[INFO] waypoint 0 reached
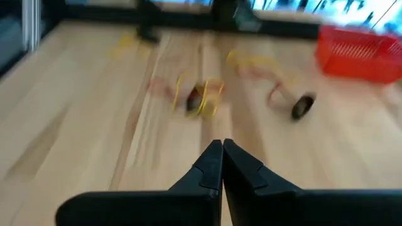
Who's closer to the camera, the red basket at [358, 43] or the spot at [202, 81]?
Should be the spot at [202, 81].
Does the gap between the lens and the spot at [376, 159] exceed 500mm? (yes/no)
no
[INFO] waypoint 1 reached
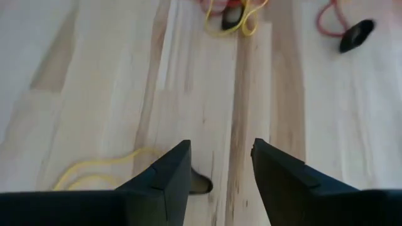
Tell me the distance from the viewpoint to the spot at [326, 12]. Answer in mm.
I'd say 281mm.
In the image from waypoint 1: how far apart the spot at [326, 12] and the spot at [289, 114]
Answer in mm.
It's about 165mm.
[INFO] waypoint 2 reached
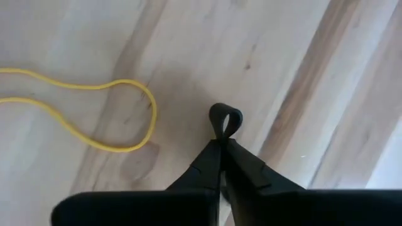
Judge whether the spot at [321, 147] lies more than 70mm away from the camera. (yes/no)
yes
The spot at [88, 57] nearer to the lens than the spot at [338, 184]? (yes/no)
yes
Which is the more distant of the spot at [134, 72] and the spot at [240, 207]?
It's the spot at [134, 72].
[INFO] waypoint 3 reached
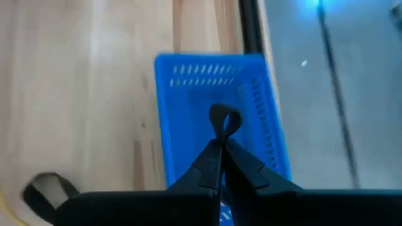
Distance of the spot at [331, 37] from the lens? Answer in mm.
1698mm from the camera.
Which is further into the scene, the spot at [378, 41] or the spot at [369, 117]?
That's the spot at [378, 41].
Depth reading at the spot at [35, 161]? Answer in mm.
Roughly 176mm from the viewpoint.
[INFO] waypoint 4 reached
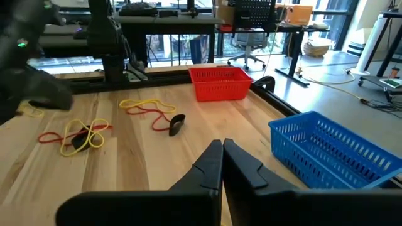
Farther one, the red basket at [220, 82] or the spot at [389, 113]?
It's the spot at [389, 113].
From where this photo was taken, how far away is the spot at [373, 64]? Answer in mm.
Roughly 3457mm from the viewpoint.
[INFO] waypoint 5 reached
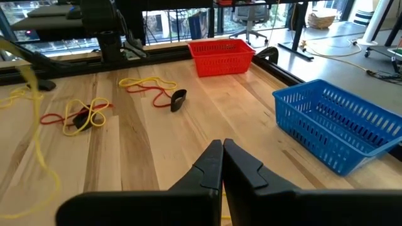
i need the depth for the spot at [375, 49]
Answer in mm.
Its depth is about 2846mm.
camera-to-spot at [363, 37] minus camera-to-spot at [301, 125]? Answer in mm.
Estimated 3045mm.
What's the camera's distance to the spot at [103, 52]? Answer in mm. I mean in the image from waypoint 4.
Its depth is about 502mm.
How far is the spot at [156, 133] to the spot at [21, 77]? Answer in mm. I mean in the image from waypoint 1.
That's roughly 150mm.
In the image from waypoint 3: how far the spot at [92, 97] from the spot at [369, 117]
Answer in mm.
2036mm
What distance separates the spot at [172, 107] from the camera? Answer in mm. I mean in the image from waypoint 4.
Looks like 487mm.
